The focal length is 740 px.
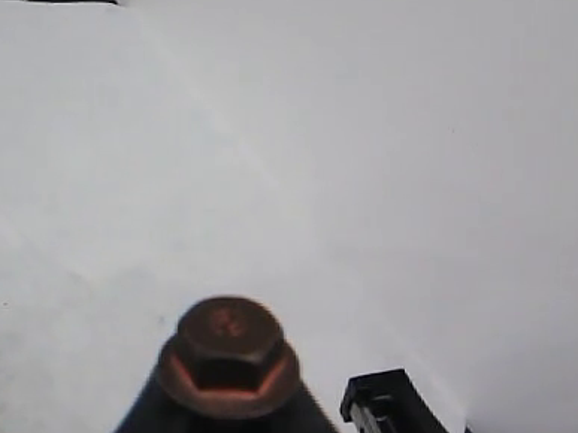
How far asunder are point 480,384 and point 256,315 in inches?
27.97

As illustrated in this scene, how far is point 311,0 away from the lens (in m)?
0.754

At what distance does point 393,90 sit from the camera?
73.9 cm

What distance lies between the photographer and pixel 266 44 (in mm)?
789

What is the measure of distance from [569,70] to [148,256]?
1.286 ft

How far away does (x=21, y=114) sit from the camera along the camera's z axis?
0.588 m

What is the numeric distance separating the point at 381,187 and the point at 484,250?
0.383 ft

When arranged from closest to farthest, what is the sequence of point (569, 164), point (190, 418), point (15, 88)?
point (190, 418) → point (15, 88) → point (569, 164)

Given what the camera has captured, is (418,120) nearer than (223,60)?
Yes

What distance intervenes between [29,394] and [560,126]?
0.500m

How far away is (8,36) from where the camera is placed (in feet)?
2.124

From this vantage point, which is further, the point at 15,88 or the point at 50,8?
the point at 50,8

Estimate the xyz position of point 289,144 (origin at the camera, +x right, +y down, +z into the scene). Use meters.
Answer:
(0.000, -0.079, 0.804)

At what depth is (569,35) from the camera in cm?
65.6

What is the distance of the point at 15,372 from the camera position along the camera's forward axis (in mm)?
425

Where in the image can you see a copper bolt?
[227, 351]

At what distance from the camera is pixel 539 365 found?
73.5 cm

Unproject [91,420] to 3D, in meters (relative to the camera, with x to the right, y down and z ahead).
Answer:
(-0.121, 0.125, 0.443)
